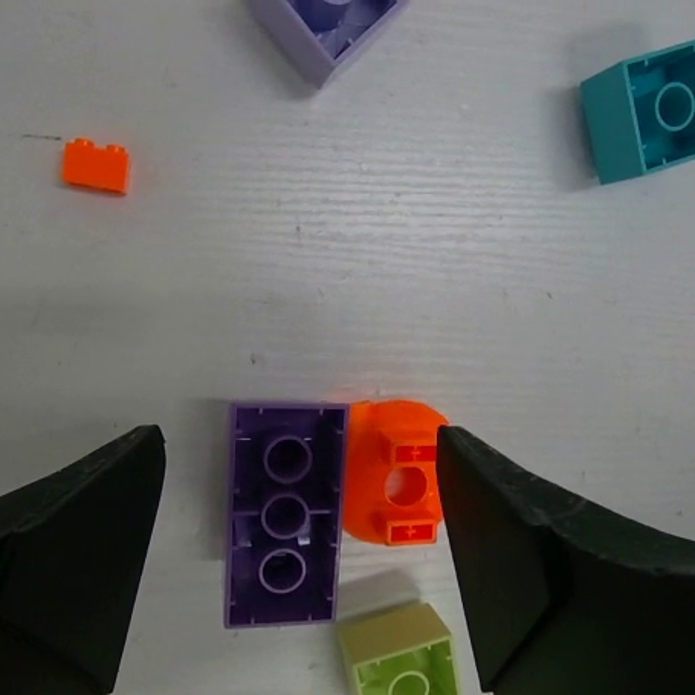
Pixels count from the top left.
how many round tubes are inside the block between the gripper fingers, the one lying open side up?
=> There are three round tubes inside it.
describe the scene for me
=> Several plastic toy bricks in purple, orange, teal and green are spread over a pale surface. Two dark gripper fingers come in from the lower left and right, with a dark purple brick and a rounded orange piece between them. Some of the bricks are cut off by the edge of the view.
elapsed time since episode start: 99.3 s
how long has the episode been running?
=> 99.3 s
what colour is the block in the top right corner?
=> Teal
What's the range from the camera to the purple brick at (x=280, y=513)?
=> 0.165 m
